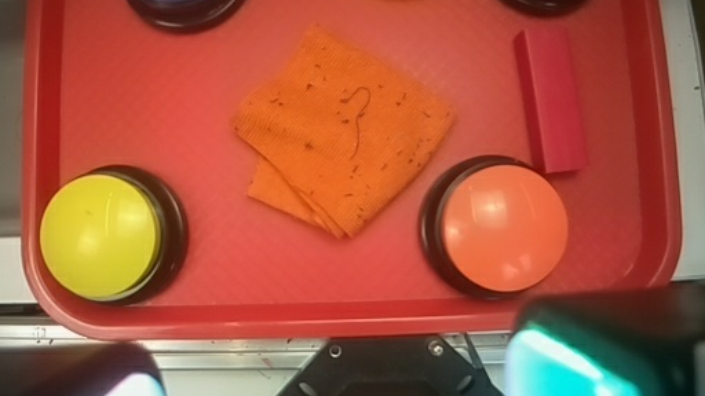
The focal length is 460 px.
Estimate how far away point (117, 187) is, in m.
0.260
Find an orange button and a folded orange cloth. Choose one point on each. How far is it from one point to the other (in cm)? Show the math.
Orange button: pixel (503, 227), depth ~ 26.0 cm
Folded orange cloth: pixel (342, 129), depth ~ 29.1 cm
Difference in the image plane ~ 11.1 cm
Depth difference = 29.1 - 26.0 = 3.1 cm
Total distance = sqrt(difference in the image plane**2 + depth difference**2) = sqrt(11.1**2 + 3.1**2) = 11.5 cm
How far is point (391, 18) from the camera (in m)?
0.306
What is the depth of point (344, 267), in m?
0.297
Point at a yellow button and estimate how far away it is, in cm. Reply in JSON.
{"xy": [101, 235], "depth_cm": 25.6}
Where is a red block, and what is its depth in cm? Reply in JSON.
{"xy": [551, 98], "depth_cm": 28.4}
